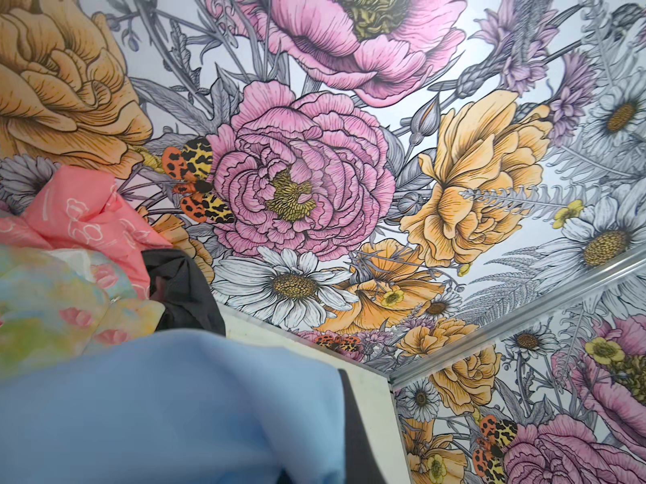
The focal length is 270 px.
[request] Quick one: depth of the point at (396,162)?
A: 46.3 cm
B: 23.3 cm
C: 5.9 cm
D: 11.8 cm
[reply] A
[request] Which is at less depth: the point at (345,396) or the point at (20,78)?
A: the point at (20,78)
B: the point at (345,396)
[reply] B
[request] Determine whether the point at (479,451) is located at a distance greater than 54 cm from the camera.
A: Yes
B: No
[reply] A
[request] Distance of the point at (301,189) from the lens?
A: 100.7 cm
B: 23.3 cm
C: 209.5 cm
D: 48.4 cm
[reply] D
